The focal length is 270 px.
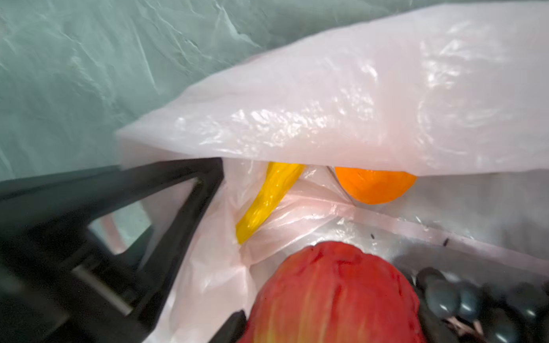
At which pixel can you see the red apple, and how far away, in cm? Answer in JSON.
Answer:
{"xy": [327, 338], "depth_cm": 6.3}

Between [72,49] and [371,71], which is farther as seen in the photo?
[72,49]

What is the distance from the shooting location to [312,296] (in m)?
0.07

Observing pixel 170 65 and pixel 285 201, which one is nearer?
pixel 285 201

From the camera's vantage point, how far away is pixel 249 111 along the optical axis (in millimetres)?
94

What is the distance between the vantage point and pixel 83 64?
0.855ft

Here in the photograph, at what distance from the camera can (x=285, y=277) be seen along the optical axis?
0.08 metres

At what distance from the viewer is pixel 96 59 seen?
25.7 centimetres

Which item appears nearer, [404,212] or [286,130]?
[286,130]

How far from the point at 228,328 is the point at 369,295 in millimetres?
43

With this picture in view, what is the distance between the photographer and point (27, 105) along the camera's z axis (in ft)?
0.91

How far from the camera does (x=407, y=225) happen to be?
16.7cm

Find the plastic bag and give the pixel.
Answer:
[425, 100]

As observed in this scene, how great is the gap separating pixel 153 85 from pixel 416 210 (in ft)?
0.73

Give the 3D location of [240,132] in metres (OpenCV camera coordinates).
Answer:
(-0.011, -0.013, 0.097)

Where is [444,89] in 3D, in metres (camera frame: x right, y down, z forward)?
(0.048, -0.022, 0.068)

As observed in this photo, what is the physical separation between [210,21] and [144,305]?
0.19 m

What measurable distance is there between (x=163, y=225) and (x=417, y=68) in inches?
4.78

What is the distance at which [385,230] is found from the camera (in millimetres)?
171
